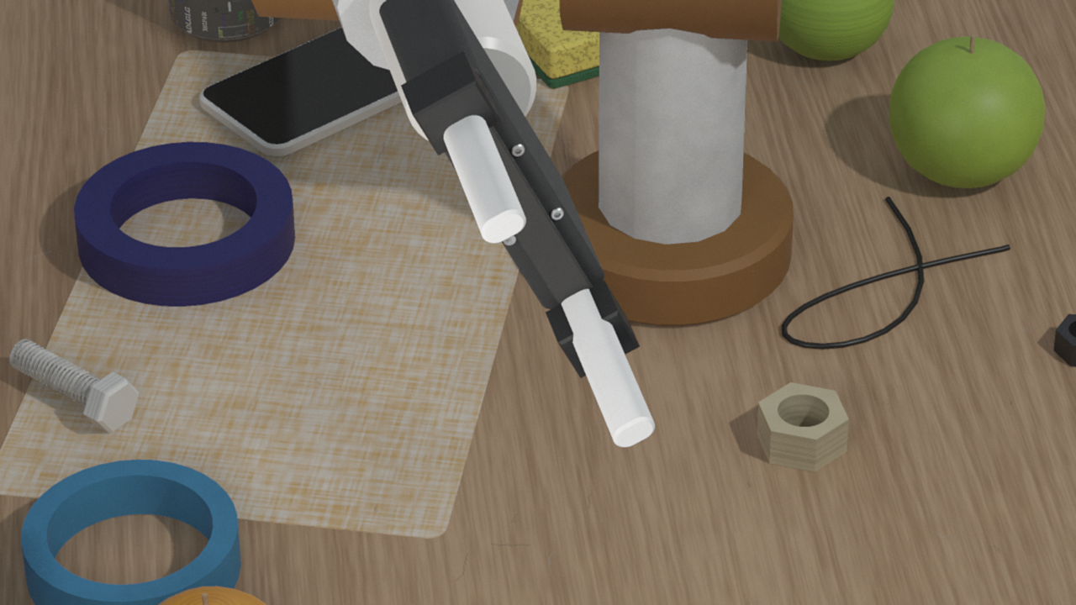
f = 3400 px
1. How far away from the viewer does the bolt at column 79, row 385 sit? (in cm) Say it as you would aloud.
one hundred sixty-five centimetres
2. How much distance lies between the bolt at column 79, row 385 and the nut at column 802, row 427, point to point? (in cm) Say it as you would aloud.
thirty-five centimetres
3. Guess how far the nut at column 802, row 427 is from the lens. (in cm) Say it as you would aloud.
one hundred sixty-two centimetres
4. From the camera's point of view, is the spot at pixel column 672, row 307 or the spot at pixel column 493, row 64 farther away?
the spot at pixel column 672, row 307
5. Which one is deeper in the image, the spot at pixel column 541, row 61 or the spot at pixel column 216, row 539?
the spot at pixel column 541, row 61
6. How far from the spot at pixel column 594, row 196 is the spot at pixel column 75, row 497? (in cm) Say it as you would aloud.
thirty-three centimetres
